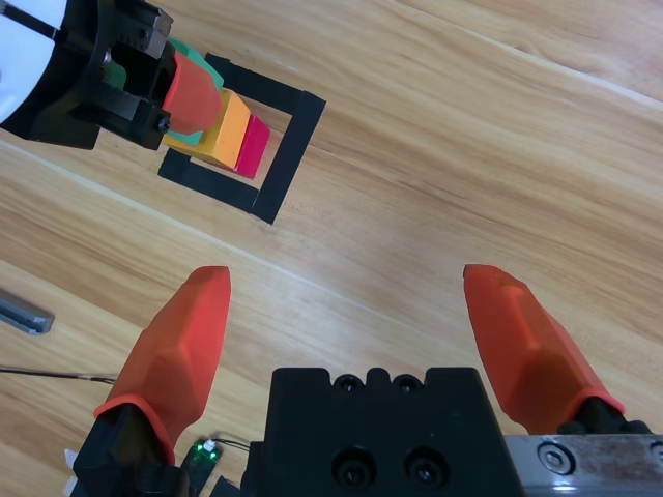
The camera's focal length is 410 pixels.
Question: Which sits in front relative to the camera, the spot at pixel x=154, y=127 or the spot at pixel x=393, y=205? Tell me briefly.
Answer: The spot at pixel x=154, y=127, I think.

Question: What distance is the spot at pixel x=517, y=34 from the camera at? Roughly is fine. Tell me briefly.
Answer: Roughly 29 centimeters from the viewpoint.

Question: Taking 20 centimeters as the threshold, is the spot at pixel x=45, y=265 beyond it from the camera?
Answer: Yep.

Question: Estimate the true distance between the spot at pixel x=45, y=265 and the spot at pixel x=517, y=34. Roughly is fine. Tell me briefly.
Answer: It comes to 41 centimeters.

Question: Quick check: how far is the spot at pixel x=154, y=127 from the spot at pixel x=9, y=295? Roughly is fine. Tell me briefly.
Answer: ~30 centimeters

Question: Looking at this photo, what's the depth of the spot at pixel x=39, y=439? Roughly is fine. Tell me briefly.
Answer: Depth: 34 centimeters.

Question: How far is the spot at pixel x=9, y=295 from me, looking through this camera? Roughly is fine. Tell me briefly.
Answer: The spot at pixel x=9, y=295 sits about 34 centimeters away.

